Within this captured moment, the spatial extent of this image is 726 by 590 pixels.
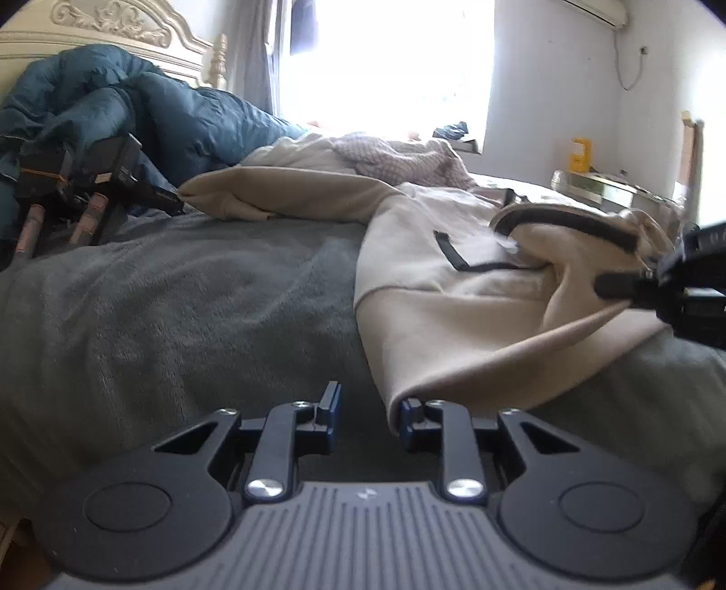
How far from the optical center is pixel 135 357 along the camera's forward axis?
0.172 meters

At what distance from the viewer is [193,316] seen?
0.686 ft

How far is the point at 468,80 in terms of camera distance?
7.444 feet

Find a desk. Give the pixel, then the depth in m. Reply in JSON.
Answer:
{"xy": [612, 186], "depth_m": 1.634}

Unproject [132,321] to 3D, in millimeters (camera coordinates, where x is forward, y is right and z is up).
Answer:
(192, -159, -7)

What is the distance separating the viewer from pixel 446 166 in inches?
30.76

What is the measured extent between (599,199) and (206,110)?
2265 mm

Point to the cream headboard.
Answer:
(113,22)

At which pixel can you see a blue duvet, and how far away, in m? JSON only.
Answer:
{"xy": [135, 113], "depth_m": 0.511}

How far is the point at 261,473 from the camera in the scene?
0.215 feet

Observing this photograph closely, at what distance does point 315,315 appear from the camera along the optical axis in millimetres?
222

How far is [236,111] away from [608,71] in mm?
2881

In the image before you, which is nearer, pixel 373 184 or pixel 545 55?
pixel 373 184

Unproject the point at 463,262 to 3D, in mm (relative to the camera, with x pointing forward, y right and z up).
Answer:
(257, 77, 38)

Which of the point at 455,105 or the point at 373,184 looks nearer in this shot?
the point at 373,184

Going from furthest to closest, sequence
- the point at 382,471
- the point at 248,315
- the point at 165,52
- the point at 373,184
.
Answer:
the point at 165,52 → the point at 373,184 → the point at 248,315 → the point at 382,471

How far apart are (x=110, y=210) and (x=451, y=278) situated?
44.0 centimetres

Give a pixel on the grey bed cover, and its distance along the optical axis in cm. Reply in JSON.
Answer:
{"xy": [181, 295], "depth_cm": 22.4}

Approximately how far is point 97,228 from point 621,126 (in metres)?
3.135

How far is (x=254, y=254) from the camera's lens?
29.9cm

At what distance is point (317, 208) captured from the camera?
42.8 centimetres

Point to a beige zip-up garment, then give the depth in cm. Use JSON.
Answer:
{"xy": [453, 327], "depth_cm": 17.8}
